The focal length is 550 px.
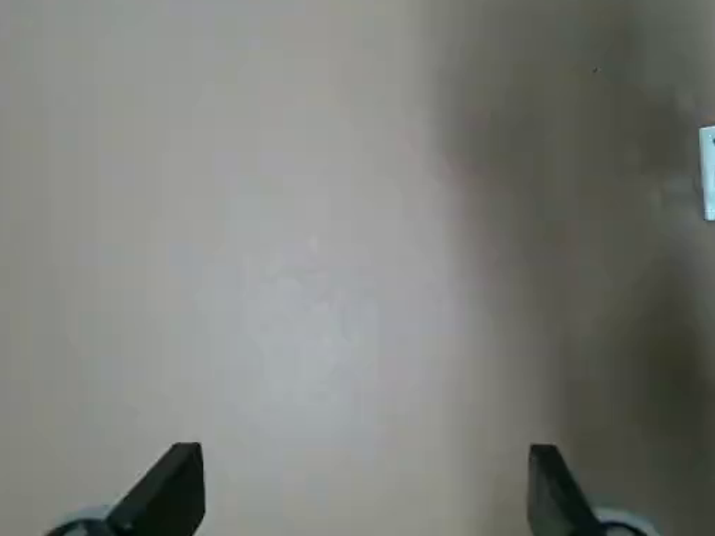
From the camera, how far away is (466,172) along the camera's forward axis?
1.927ft

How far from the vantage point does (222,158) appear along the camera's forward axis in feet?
1.971

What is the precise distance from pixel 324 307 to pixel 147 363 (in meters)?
0.216

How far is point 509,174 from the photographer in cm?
58.5

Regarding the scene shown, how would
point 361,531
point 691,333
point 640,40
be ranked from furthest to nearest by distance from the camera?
point 361,531 → point 691,333 → point 640,40

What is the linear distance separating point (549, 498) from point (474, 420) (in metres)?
0.548

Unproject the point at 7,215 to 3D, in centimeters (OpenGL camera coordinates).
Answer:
(-37.9, 5.7, -62.6)

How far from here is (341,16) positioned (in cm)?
56.7

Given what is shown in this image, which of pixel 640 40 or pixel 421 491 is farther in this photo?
pixel 421 491

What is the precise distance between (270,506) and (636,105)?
621 mm

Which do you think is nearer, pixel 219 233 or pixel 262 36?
pixel 262 36

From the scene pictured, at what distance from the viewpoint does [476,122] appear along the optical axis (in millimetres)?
577

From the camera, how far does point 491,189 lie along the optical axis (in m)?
0.589

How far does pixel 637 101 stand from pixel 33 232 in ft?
2.190

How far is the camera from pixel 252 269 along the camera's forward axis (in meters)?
0.621

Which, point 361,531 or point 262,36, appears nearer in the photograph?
point 262,36

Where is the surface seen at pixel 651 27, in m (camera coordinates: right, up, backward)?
(0.305, 0.250, -0.549)

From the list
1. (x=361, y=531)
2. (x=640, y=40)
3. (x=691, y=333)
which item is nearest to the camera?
(x=640, y=40)

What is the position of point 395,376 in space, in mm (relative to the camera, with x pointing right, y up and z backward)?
(45, -124, -633)

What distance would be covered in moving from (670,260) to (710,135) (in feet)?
0.457

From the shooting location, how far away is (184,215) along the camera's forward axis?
2.016ft

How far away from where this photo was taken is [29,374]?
65.9cm
